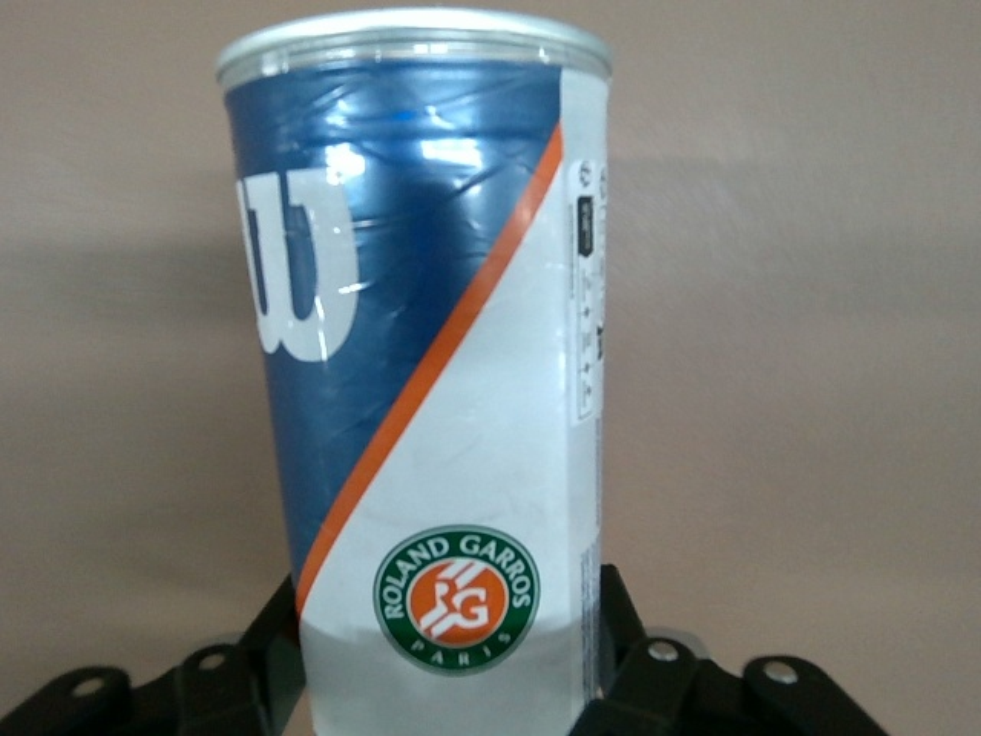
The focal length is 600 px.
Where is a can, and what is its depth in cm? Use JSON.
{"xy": [420, 146], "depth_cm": 9.3}
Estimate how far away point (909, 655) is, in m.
0.27
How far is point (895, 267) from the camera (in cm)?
23.0
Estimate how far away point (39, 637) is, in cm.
24.9
